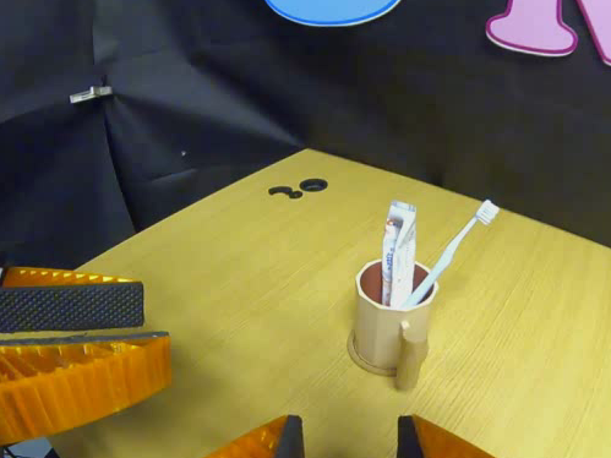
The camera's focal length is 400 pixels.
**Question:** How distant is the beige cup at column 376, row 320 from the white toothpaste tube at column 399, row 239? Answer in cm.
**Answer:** Straight line: 8.7 centimeters.

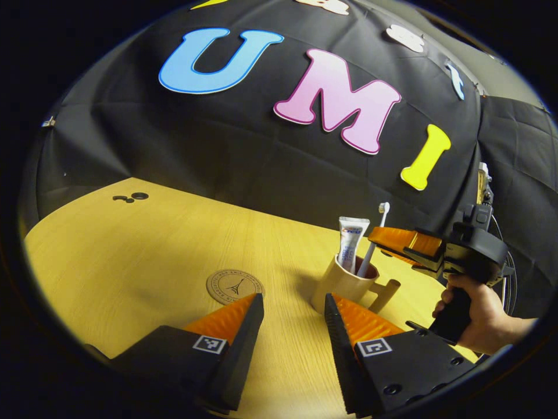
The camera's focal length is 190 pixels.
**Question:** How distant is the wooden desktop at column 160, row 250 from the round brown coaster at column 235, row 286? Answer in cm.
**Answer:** Straight line: 15.2 centimeters.

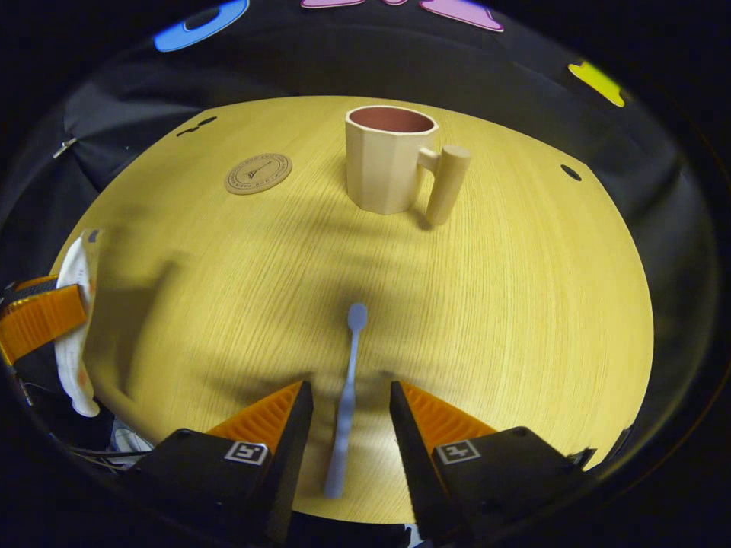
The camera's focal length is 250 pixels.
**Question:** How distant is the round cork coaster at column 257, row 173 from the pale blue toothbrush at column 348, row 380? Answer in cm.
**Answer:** Straight line: 27.5 centimeters.

